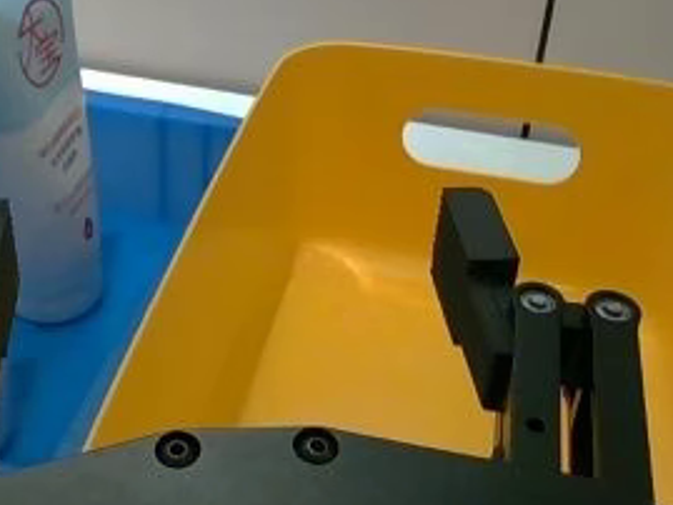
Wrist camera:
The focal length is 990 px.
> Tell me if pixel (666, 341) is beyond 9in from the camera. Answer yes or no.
Yes
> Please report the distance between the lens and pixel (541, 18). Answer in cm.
It's about 60.9cm away.
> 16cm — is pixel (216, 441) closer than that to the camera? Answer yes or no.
Yes
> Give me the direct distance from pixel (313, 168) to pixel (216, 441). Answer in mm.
About 376mm, straight-line.
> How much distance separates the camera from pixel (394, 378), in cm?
It's 46.2cm away.
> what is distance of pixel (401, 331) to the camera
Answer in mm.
The depth is 487mm.
